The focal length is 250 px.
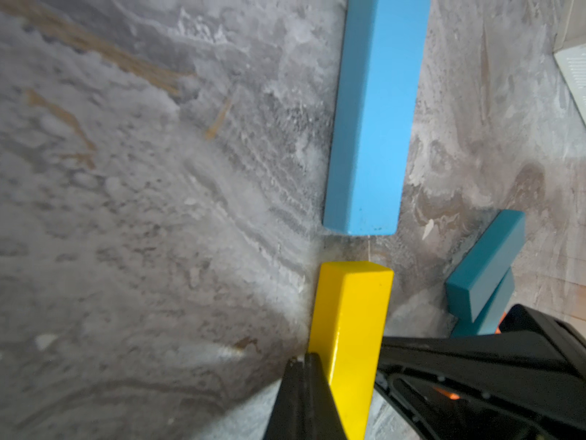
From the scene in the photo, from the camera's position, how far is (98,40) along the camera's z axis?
0.184ft

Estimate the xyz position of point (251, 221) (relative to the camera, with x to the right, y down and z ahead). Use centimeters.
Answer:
(-1.3, 0.1, 8.0)

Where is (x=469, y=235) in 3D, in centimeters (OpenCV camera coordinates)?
(12.4, 1.0, 16.7)

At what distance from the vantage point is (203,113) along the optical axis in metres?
0.069

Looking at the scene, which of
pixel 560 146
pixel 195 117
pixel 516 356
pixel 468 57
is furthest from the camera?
pixel 560 146

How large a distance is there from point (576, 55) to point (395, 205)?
0.799ft

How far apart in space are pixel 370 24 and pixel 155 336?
0.352 ft

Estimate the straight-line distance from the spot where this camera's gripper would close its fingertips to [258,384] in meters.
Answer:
0.018

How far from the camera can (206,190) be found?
7.2 cm

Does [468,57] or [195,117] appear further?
[468,57]

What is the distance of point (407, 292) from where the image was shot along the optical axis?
135mm

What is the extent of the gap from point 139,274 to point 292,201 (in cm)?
4.9

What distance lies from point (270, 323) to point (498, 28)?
202 mm

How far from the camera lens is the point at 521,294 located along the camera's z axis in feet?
0.836

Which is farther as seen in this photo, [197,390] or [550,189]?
[550,189]

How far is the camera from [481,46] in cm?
13.7

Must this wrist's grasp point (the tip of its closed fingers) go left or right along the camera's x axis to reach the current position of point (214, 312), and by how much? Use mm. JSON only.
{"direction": "left", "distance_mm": 29}

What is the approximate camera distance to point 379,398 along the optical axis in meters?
0.136

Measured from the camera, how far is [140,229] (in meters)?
0.065

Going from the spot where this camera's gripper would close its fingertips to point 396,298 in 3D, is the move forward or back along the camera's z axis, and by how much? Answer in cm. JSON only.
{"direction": "forward", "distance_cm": 3.5}

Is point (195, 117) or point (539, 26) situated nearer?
point (195, 117)

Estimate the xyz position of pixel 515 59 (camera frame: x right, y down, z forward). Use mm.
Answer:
(151, -102, 161)

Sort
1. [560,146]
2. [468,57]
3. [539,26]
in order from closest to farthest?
[468,57]
[539,26]
[560,146]

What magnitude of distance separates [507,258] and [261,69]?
0.667ft

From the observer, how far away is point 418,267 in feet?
0.451

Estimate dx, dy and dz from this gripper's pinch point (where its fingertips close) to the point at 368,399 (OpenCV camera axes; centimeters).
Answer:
(2.7, 1.6, 0.4)
